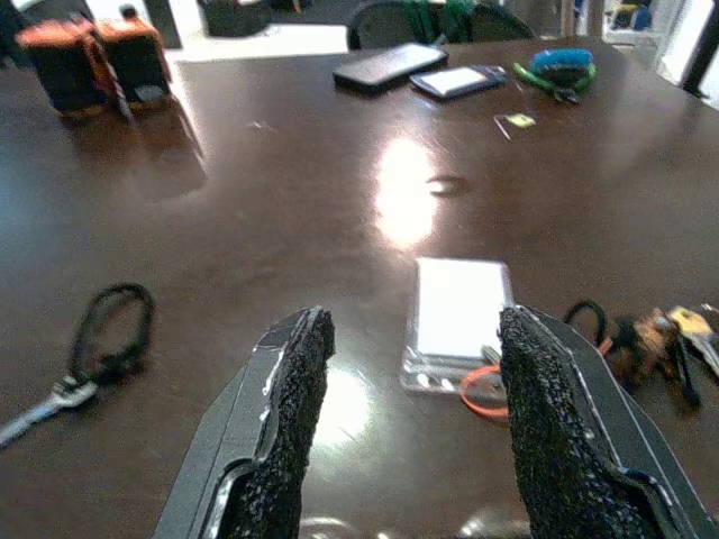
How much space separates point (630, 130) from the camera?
452 millimetres

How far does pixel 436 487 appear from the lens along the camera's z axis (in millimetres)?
198

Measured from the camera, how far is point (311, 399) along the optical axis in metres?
0.093

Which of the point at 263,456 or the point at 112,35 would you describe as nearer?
the point at 263,456

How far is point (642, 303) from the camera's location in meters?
0.271

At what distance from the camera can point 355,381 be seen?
9.49 inches

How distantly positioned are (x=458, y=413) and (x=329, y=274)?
0.418 feet

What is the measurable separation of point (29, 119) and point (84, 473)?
51.7 centimetres

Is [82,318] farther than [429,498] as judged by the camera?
Yes

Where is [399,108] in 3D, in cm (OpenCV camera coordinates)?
(4.4, -18.7, 52.7)

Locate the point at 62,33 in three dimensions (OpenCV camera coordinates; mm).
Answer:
(-333, -268, 519)

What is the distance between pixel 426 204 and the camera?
369mm

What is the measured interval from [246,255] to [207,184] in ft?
0.397

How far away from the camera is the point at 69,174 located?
0.443 m

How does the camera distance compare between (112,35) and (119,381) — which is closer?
(119,381)

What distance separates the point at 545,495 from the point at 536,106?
513mm

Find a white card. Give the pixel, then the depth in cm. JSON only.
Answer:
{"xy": [455, 309], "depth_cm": 27.6}

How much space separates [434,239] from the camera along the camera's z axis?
331 millimetres
